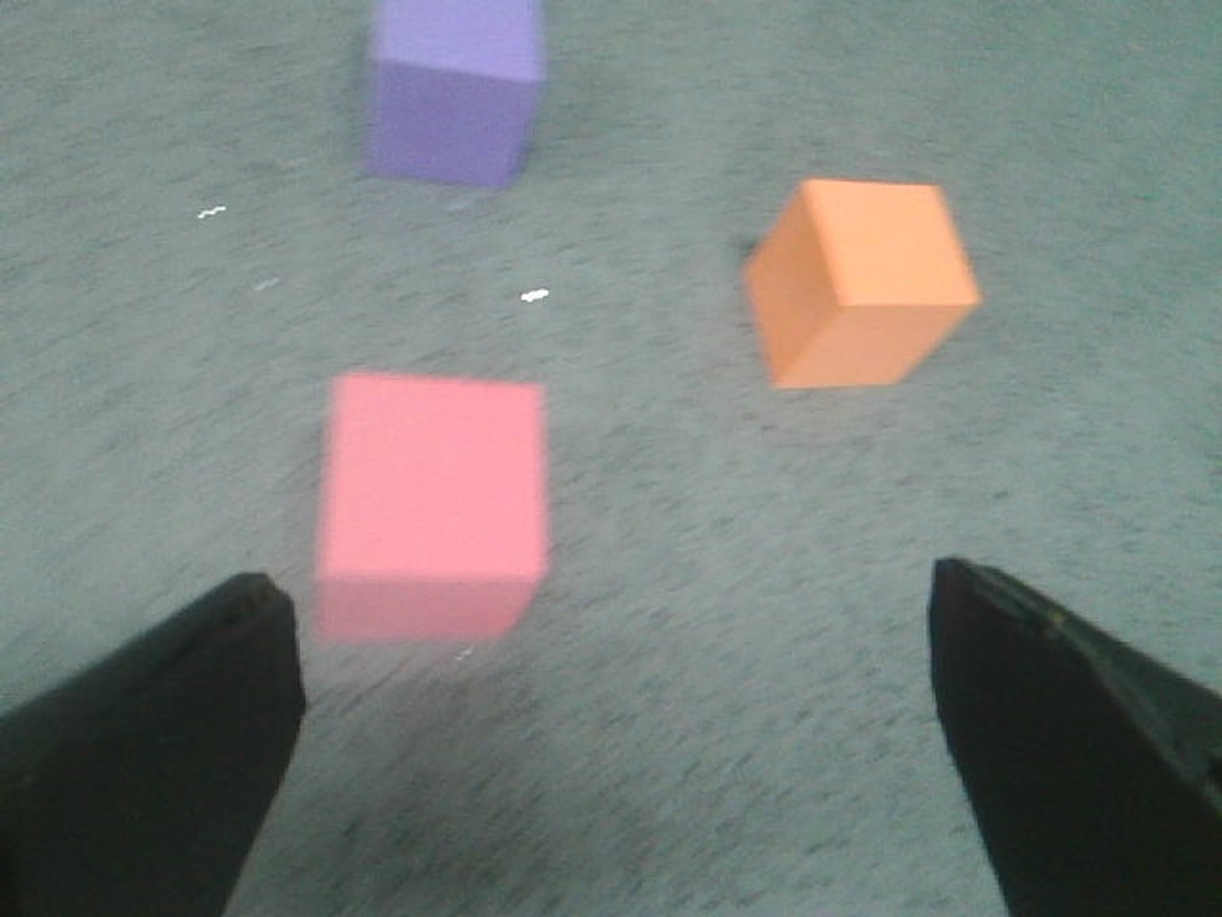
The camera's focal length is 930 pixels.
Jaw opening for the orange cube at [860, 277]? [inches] approximately 3.6 inches
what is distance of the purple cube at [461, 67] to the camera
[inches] approximately 13.6 inches
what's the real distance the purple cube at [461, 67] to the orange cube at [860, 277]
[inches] approximately 6.6 inches
